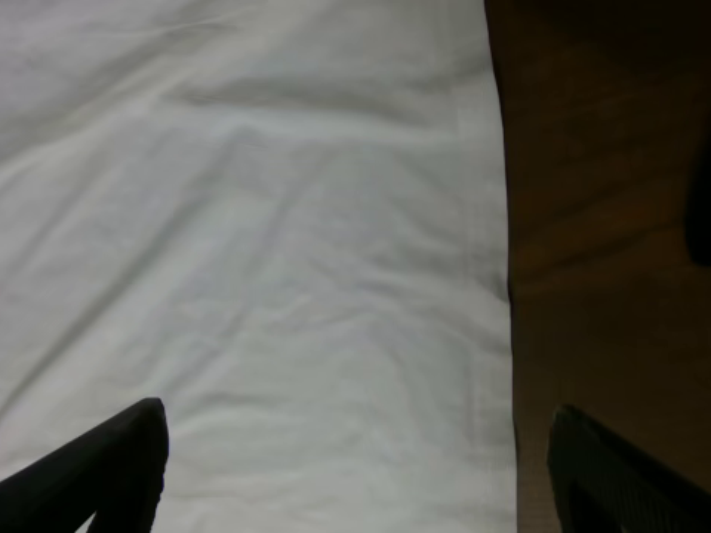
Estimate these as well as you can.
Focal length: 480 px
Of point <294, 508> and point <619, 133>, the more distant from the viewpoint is point <294, 508>.
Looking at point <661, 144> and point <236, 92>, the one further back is point <236, 92>.
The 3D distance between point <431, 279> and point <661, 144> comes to 12.4 cm.
